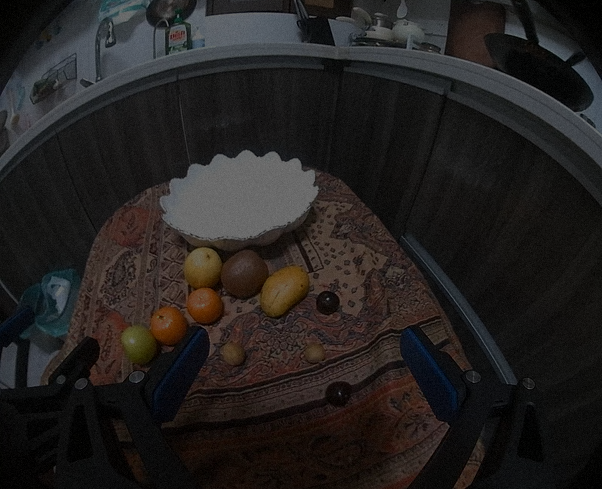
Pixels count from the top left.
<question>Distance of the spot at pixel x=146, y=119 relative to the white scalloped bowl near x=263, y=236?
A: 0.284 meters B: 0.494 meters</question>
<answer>B</answer>
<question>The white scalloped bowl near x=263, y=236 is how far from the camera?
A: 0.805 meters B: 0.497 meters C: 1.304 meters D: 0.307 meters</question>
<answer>D</answer>
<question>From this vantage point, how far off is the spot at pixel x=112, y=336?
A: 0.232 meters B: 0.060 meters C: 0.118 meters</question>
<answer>A</answer>
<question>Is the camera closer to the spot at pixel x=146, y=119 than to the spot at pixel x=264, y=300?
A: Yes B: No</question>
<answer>B</answer>
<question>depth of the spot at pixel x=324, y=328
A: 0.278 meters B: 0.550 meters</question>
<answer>A</answer>
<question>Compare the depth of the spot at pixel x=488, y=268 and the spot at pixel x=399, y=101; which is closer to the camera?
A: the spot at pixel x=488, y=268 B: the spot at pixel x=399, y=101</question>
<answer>A</answer>
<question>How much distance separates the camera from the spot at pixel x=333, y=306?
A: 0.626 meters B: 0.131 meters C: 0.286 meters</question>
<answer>C</answer>
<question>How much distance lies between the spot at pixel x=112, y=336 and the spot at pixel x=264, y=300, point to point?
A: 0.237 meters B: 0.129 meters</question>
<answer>A</answer>
